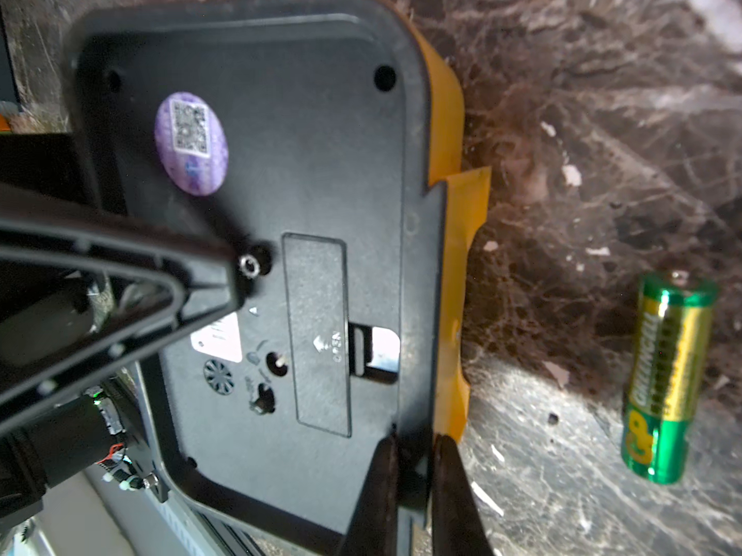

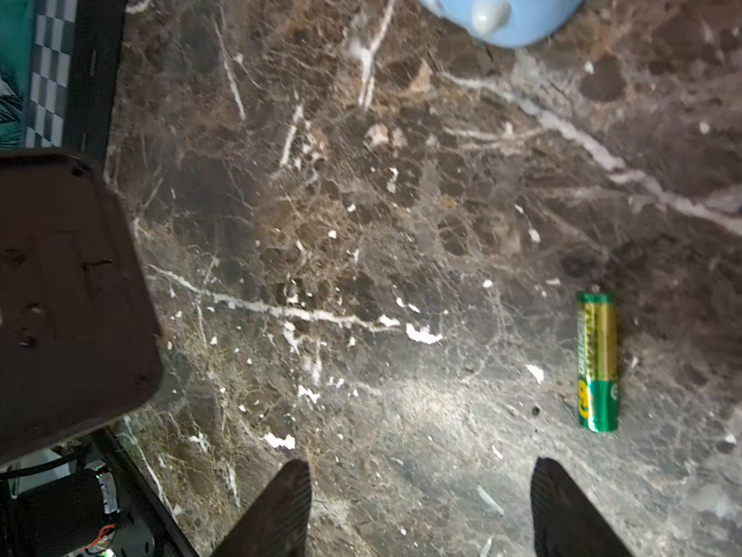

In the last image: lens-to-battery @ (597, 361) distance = 5 in.
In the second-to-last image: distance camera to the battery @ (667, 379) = 3 in.
